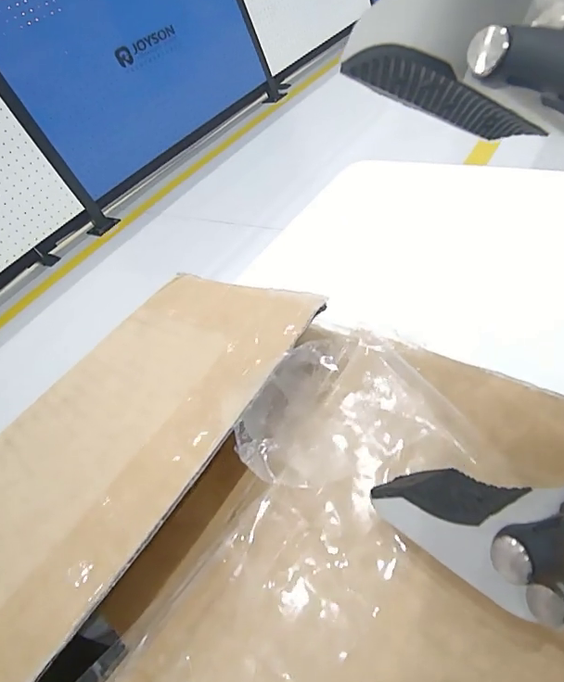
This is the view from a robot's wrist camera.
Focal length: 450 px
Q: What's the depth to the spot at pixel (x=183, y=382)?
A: Roughly 0.19 m from the viewpoint.
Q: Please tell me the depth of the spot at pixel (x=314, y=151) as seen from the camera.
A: Maybe 2.17 m.
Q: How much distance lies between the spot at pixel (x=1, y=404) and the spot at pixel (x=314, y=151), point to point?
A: I get 1.71 m.
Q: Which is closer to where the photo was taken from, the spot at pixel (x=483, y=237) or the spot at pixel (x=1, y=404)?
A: That would be the spot at pixel (x=483, y=237).
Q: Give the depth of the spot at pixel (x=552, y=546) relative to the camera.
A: About 0.07 m.
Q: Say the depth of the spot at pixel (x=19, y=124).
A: Close to 1.91 m.
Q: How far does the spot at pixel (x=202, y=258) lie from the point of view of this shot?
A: Estimated at 1.84 m.
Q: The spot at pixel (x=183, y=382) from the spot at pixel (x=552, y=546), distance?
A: Around 0.14 m, point to point.
